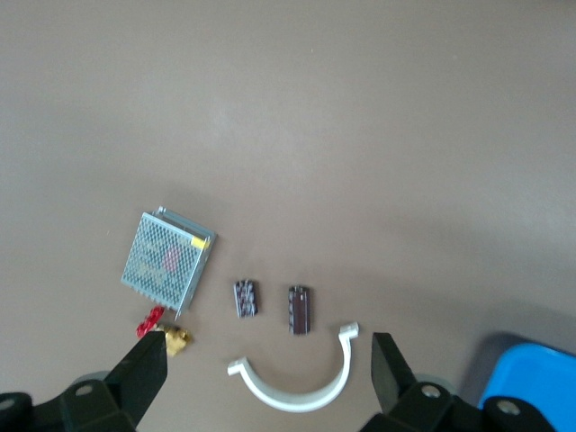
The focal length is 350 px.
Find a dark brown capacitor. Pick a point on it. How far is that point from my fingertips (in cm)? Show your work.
Where the fingertips would meet: pixel (268, 351), depth ~ 16.4 cm
Dark brown capacitor: pixel (299, 294), depth ~ 47.1 cm
Ahead = object depth - fingertip depth = 47.1 - 16.4 = 30.7 cm
Right of the fingertips ~ 2.2 cm
Down from the fingertips ~ 3.9 cm
Distance = sqrt(ahead**2 + right**2 + down**2) = sqrt(30.7**2 + 2.2**2 + 3.9**2) = 31.0 cm
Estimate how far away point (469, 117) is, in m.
0.428
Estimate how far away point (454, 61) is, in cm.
42.4
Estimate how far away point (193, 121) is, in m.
0.492
